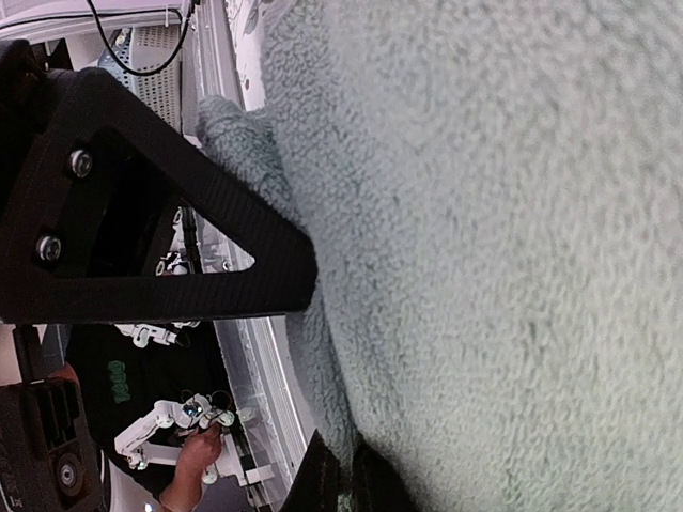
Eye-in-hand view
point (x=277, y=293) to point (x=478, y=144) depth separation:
3.4 centimetres
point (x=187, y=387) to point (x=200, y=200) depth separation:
84.7 centimetres
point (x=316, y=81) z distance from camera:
6.7 centimetres
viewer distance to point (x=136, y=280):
7.0 centimetres
